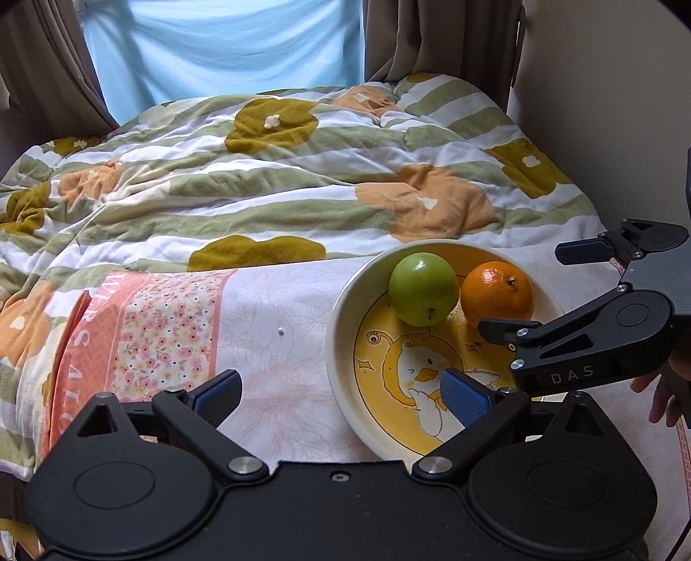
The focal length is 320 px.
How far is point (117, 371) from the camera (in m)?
0.236
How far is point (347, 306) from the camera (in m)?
0.236
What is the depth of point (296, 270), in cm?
31.2
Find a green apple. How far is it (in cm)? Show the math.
Position in the image: (423, 283)
Opposite edges: (414, 254), (432, 324)
Size in pixels = √((432 − 414)² + (324 − 254)²) = 72 px
True size ≈ 5.4 cm
Distance from the camera = focal length × true size ÷ size in pixels = 320 × 5.4 ÷ 72 = 24.0 cm
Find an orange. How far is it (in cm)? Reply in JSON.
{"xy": [495, 289], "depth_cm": 21.5}
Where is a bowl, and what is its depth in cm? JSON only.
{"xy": [378, 355], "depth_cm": 23.9}
